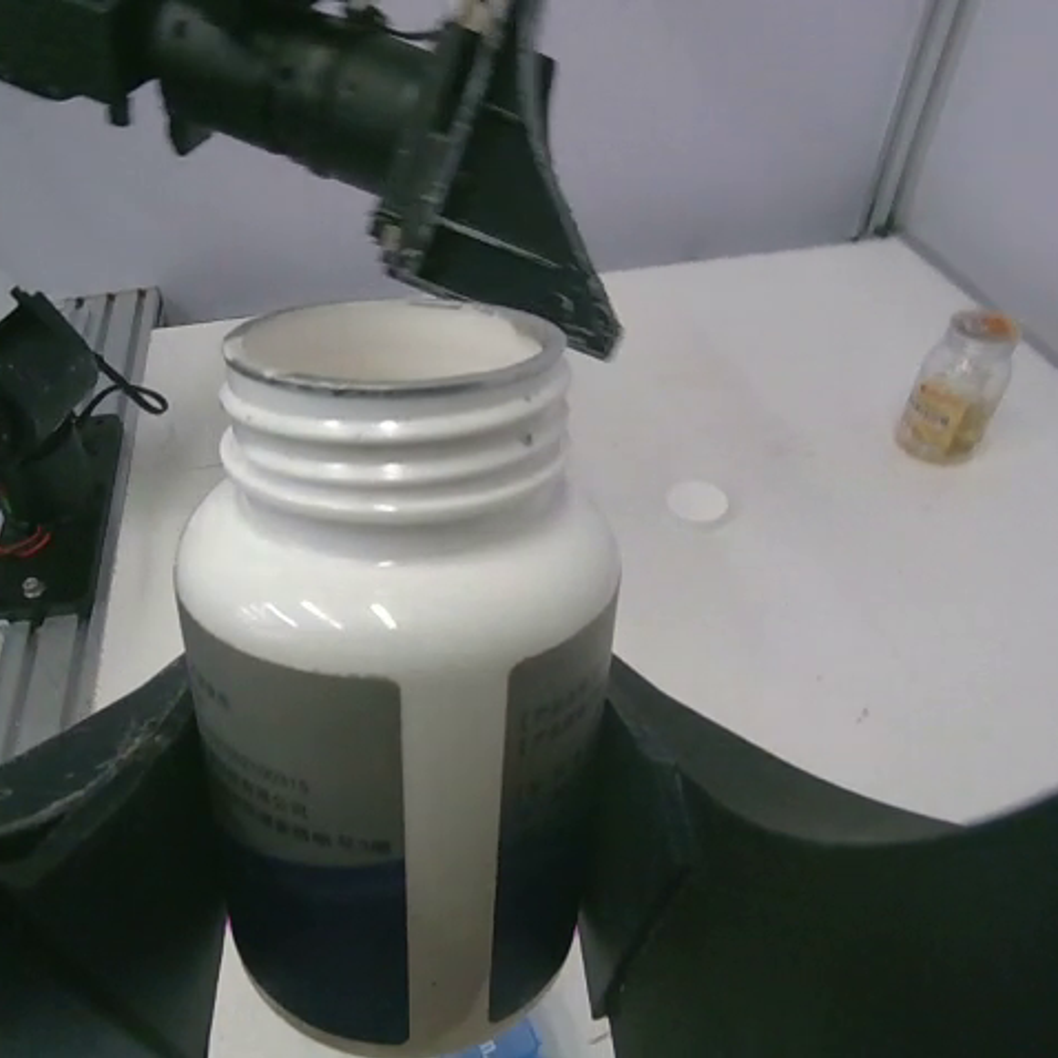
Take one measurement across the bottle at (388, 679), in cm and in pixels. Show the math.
Physical size ≈ 4.5 cm
Endpoints: (191, 679), (605, 679)
Size in the image = 605 - 191 = 414 px
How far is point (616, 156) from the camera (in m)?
0.807
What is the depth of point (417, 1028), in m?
0.104
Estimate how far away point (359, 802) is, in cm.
8.6
